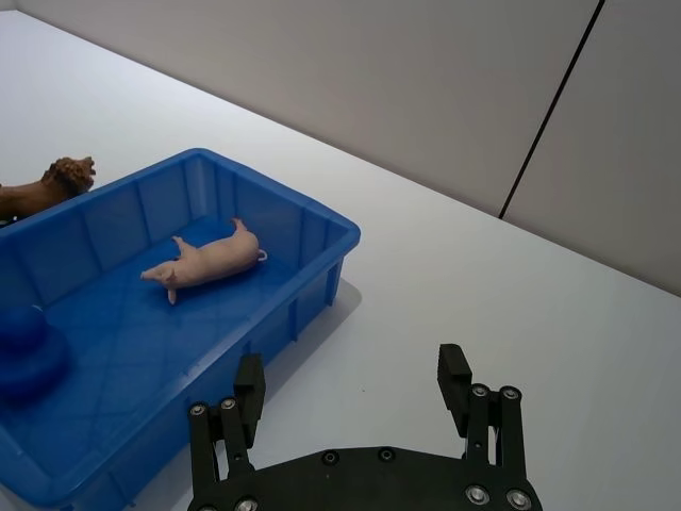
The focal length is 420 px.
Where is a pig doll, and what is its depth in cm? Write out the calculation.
Location: (230, 256)
Edge pixels: (151, 280), (253, 233)
Apparent size = sqrt((253 - 151)**2 + (280 - 233)**2) = 112 px
Actual size ~ 8.8 cm
Distance from the camera = focal length * actual size / apparent size = 420 * 8.8 / 112 = 33.0 cm
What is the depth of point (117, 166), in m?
0.463
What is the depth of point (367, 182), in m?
0.493
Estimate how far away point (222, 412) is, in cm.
14.2
